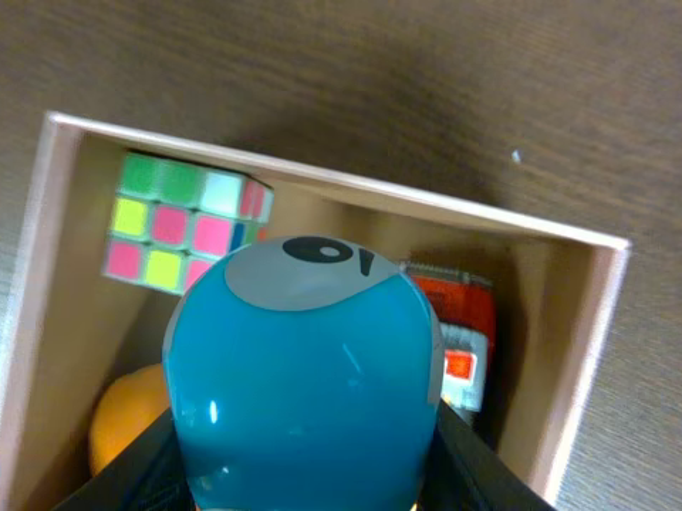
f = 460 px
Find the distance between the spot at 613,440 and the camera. 241mm
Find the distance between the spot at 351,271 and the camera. 89mm
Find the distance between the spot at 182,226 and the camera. 191mm
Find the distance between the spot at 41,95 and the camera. 258mm
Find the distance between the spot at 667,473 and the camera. 240mm
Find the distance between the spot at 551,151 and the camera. 239mm
